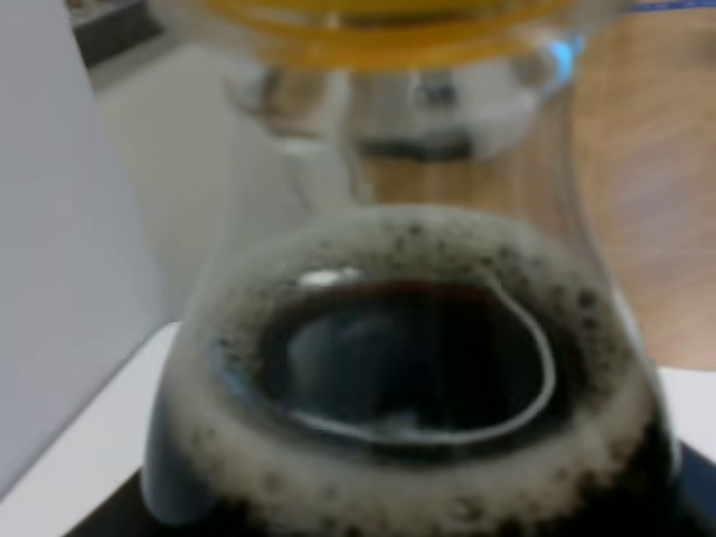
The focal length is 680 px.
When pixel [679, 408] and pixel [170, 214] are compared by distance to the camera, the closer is pixel [679, 408].
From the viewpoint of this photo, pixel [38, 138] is 53.8 cm away.
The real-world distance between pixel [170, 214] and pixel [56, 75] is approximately 26.5 cm.
